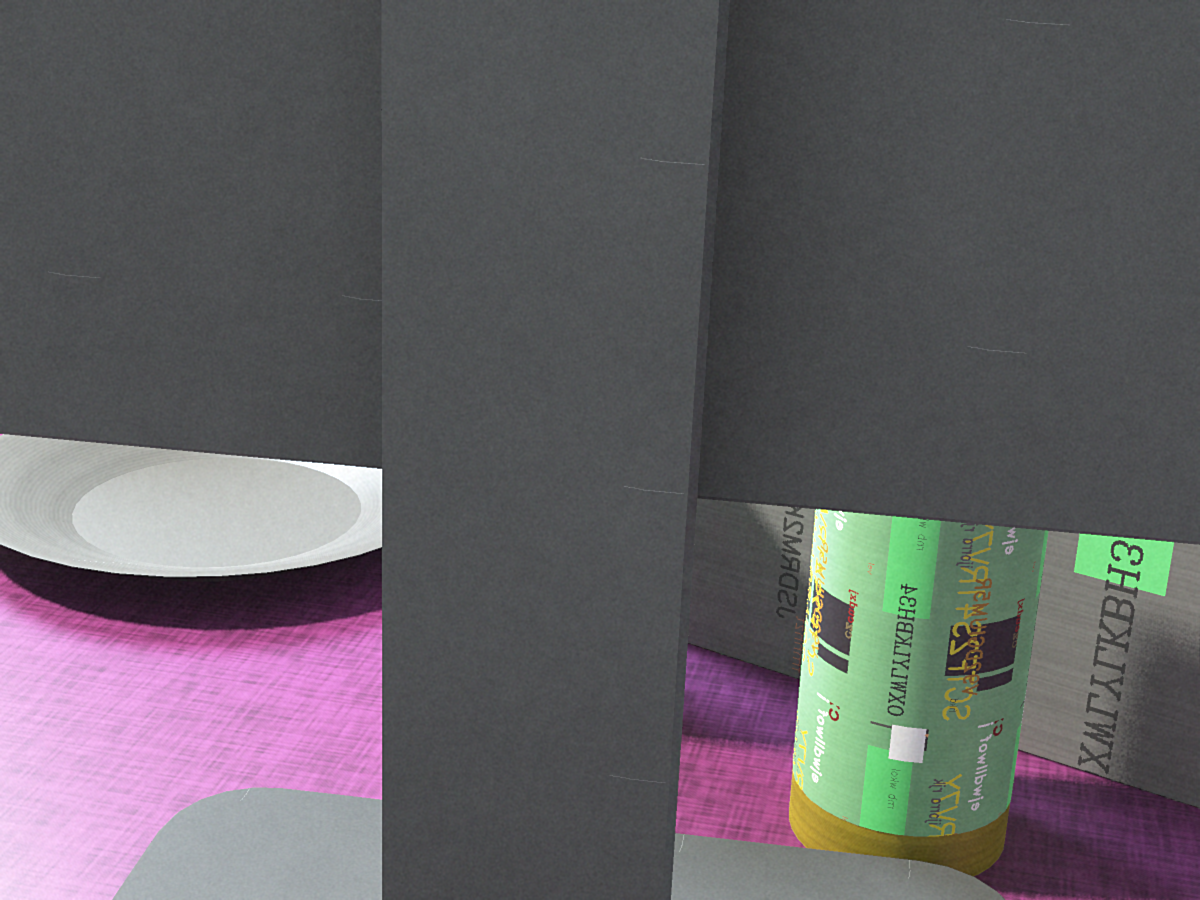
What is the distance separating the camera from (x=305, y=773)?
0.514m

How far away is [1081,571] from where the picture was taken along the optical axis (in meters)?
0.515

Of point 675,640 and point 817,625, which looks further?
point 817,625

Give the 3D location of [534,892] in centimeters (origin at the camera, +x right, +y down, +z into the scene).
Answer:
(-1.3, 8.6, 35.2)

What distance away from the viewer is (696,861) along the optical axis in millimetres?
463

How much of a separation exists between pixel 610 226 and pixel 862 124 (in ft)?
0.166

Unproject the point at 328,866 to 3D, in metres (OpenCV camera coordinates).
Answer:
(-0.068, 0.104, 0.454)

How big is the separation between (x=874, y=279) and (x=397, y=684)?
0.116m

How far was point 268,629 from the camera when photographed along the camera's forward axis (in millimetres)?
597

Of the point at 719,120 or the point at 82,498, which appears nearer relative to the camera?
the point at 719,120

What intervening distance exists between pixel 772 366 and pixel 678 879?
17.1 centimetres

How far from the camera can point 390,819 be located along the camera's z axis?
13.83 inches

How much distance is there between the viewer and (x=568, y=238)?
0.306 m

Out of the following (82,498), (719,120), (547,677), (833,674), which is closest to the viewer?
(719,120)

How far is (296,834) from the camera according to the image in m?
0.467

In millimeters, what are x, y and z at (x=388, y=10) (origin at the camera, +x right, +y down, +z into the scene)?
(-35, -72, 297)

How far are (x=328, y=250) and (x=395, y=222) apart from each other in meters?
0.035

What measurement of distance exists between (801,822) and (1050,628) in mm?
97

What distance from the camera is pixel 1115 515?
337mm

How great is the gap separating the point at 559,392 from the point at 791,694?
0.907ft

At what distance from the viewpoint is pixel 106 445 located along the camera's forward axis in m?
0.717

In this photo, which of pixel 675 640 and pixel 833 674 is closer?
pixel 675 640

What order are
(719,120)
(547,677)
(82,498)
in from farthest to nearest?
(82,498)
(547,677)
(719,120)
